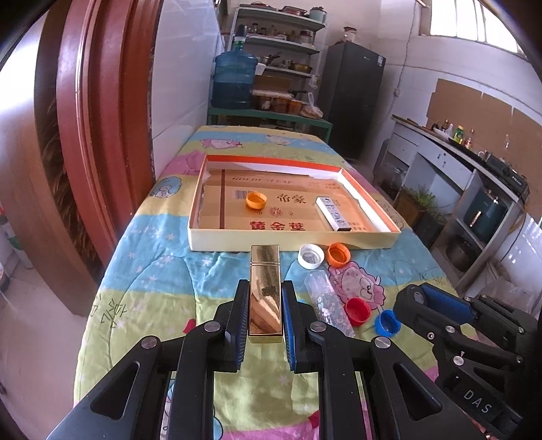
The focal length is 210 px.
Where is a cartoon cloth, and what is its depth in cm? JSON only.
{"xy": [159, 287], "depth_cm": 18.7}
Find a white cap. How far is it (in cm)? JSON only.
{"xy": [311, 256], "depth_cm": 25.1}
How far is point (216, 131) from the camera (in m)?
0.671
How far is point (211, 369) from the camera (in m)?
0.065
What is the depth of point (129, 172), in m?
0.262
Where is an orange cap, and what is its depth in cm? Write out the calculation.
Position in the image: (337, 254)
Endpoints: (329, 245), (345, 264)
Size in the image = sqrt((345 - 329)**2 + (264 - 245)**2) = 25 px
True size ~ 3.2 cm
Depth = focal length * true size / size in the image = 210 * 3.2 / 25 = 26.9 cm
